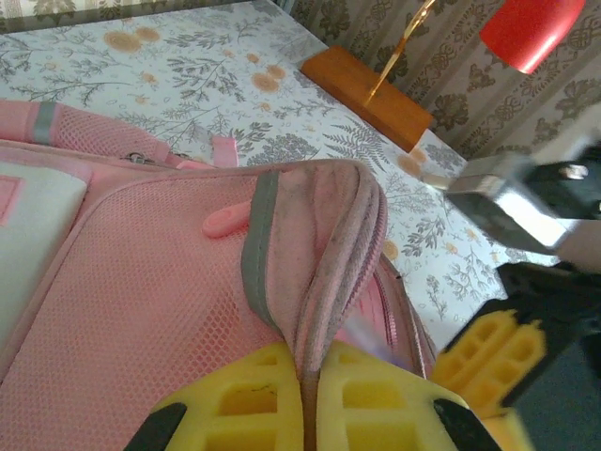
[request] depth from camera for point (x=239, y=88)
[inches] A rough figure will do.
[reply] roughly 19 in
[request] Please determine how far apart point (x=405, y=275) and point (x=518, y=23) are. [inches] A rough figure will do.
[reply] roughly 12 in
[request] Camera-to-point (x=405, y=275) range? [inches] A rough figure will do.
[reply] roughly 16 in
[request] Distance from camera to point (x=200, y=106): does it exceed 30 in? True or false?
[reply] false
